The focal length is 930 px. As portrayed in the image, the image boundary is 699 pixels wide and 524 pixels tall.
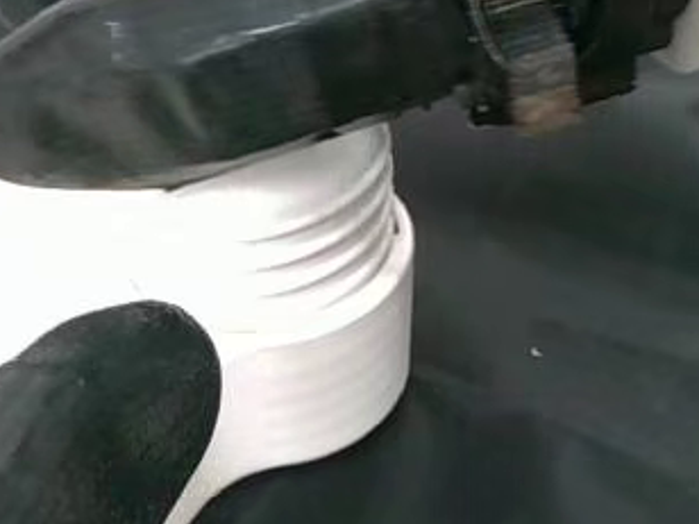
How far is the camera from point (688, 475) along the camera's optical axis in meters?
0.168

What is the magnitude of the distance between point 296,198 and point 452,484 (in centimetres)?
7.2

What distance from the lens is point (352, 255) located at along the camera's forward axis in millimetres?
149

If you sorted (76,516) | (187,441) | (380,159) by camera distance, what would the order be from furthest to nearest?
(380,159) > (187,441) > (76,516)

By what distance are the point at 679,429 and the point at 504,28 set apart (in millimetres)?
104

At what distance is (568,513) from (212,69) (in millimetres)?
108

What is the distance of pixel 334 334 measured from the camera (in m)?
0.153

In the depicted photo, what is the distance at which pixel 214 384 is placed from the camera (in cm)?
10.2

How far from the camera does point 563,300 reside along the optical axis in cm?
21.0

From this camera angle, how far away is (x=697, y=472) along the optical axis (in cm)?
16.8

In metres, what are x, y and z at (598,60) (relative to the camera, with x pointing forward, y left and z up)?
(0.116, -0.032, 0.026)

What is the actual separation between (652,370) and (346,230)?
85mm

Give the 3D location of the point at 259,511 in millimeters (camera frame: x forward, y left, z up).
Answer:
(169, 16, -46)

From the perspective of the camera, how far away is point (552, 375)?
0.631ft

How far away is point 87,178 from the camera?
0.395 ft

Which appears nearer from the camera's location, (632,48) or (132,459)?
(132,459)

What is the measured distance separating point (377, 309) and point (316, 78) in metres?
0.061

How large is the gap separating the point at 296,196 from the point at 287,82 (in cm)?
2.8

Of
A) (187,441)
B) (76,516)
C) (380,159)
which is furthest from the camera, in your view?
(380,159)

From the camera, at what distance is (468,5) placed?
0.105 metres

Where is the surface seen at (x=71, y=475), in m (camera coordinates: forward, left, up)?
(0.070, 0.021, -0.016)

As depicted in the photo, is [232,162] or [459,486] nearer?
[232,162]
